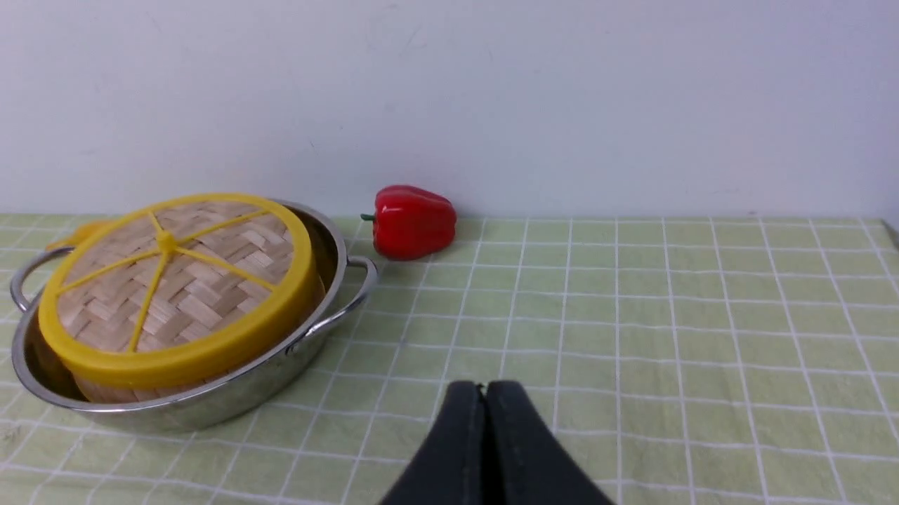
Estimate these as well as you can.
If the red pepper near 413,226 were moved slightly rightward in the frame, would it get farther from the lid in the image? Return JSON. Answer: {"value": "yes"}
Want the lid farther from the image centre? Push it from which side, left or right? Return JSON. Answer: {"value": "right"}
If claim one is that the red pepper near 413,226 is narrower than the lid and claim two is that the red pepper near 413,226 is wider than the lid, which is accurate, claim two or claim one? Return JSON. Answer: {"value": "claim one"}
